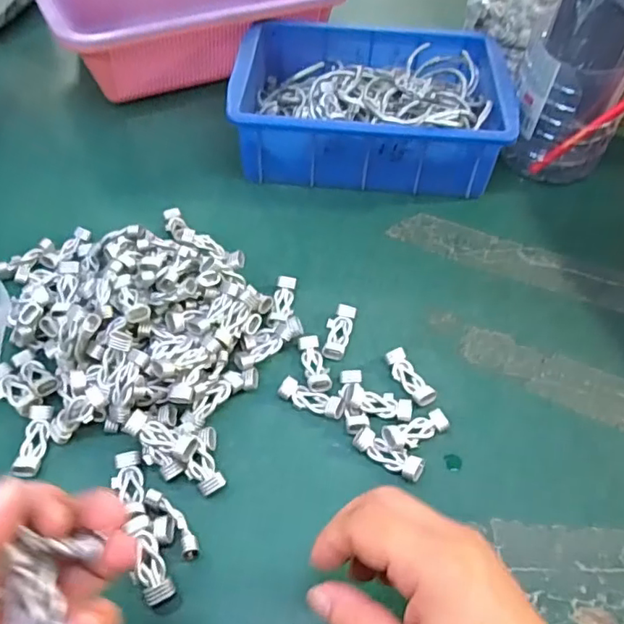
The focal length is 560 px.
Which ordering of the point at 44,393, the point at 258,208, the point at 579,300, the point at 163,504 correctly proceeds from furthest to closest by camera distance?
the point at 258,208
the point at 579,300
the point at 44,393
the point at 163,504

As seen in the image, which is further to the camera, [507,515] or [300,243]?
[300,243]

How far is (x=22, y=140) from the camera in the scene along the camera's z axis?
0.537 meters

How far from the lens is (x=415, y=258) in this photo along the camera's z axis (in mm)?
460

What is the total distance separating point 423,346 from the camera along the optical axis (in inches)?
15.98

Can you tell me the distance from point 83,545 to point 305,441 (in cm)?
16.0

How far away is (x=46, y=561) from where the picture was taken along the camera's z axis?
0.224 m

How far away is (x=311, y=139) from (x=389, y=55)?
168mm

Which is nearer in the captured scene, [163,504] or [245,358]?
[163,504]

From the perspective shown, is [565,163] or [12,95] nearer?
[565,163]

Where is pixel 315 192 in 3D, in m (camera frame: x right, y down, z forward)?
(0.004, -0.108, 0.509)

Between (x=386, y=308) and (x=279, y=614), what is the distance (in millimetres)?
222

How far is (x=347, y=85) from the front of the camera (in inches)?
19.55

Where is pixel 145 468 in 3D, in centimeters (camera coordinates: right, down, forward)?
(-10.1, 9.5, 33.9)

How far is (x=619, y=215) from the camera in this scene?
1.649 feet

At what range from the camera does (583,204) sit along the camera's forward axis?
513mm

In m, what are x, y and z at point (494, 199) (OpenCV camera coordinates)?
(0.165, -0.102, 0.508)

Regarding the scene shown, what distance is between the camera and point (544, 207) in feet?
1.666

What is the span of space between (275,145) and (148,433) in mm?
268

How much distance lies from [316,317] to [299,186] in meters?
0.152

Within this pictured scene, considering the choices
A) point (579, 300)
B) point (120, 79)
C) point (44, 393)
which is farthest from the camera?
point (120, 79)

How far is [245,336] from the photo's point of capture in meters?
0.394

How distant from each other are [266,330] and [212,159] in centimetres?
21.3
